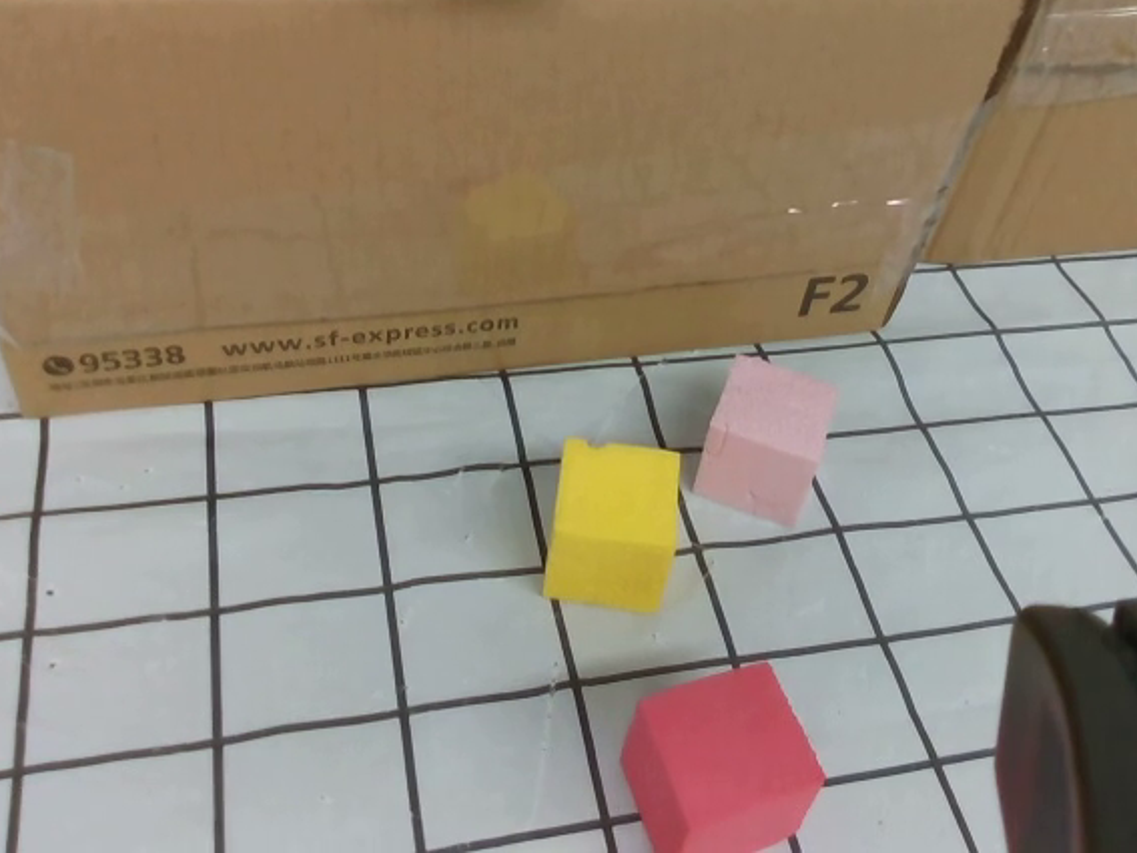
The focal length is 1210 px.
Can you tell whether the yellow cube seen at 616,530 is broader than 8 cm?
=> no
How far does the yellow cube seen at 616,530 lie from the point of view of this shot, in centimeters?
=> It's 35.9 cm away.
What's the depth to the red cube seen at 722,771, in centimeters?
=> Roughly 31.0 cm.
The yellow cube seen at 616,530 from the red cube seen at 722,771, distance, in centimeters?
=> Around 7.9 cm, point to point.
